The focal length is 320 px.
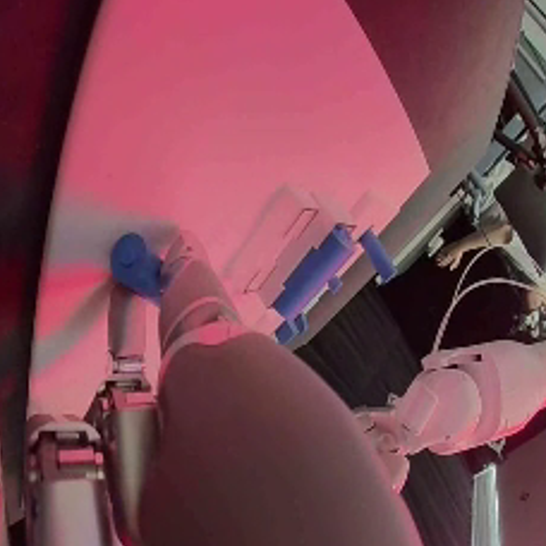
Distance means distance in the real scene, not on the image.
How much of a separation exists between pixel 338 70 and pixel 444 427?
35.9 centimetres

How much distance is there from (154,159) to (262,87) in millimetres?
40

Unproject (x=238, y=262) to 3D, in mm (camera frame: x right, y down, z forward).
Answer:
(-19, -5, 178)

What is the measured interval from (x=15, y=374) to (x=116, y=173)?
8.4 cm

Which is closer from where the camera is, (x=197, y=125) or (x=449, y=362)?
(x=197, y=125)

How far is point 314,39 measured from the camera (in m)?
0.106

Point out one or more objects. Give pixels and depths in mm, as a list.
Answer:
- board (245, 73): 95 mm

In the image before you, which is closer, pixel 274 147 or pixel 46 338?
pixel 46 338

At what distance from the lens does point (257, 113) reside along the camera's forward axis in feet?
0.366

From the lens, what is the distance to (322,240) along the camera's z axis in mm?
189

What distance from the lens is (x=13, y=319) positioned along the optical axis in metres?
0.085

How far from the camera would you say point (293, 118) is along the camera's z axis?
0.127 m

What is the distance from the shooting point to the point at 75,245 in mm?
87

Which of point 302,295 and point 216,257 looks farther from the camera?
point 302,295

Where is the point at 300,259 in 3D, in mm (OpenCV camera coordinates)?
(16, -6, 197)

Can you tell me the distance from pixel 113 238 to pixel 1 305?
42mm

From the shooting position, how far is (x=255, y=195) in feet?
0.479

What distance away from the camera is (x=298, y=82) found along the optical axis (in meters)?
0.115
